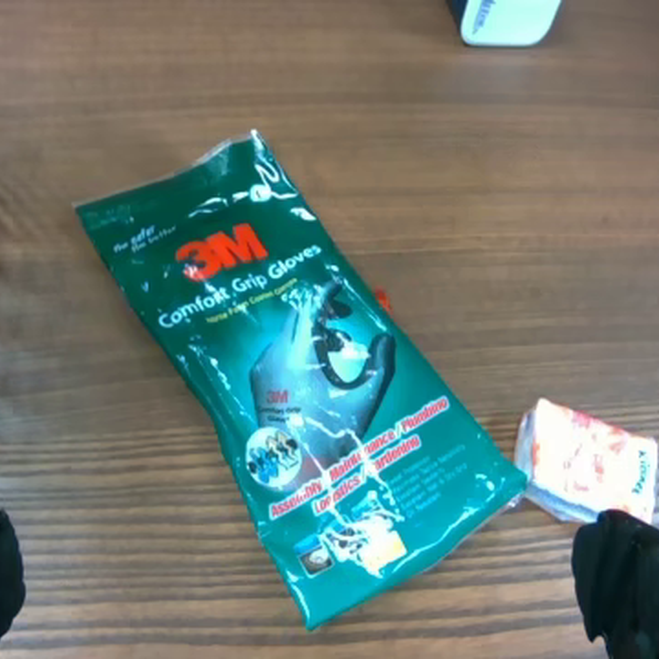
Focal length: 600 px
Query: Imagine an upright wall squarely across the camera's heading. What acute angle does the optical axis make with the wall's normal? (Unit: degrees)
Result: 59
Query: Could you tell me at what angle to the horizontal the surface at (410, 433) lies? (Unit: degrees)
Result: 5
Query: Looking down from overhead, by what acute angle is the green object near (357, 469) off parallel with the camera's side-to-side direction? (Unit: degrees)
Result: 57
